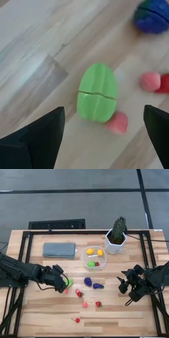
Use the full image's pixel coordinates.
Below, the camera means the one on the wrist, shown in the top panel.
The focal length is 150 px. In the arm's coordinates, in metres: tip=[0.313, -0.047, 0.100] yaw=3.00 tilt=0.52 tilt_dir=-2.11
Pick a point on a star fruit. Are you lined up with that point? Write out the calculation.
Star fruit: pixel (97, 93)
Spot straight below the gripper: (84, 109)
Offset right in the image ~ 0.014 m
Offset up in the image ~ 0.019 m
Image right, in the arm's axes = (cos(yaw), sin(yaw)) = (cos(3.00), sin(3.00)) = (-0.990, 0.141)
Image up, in the arm's axes = (-sin(yaw), cos(yaw)) = (-0.141, -0.990)
Move = offset right * image right + offset up * image up = 0.014 * (-0.990, 0.141) + 0.019 * (-0.141, -0.990) = (-0.017, -0.017) m
New position = tip + move = (0.313, -0.047) + (-0.017, -0.017) = (0.296, -0.064) m
Length of the move = sqrt((-0.017)**2 + (-0.017)**2) = 0.024 m
Lined up (within 0.02 m)? 0.024 >= 0.02, so no
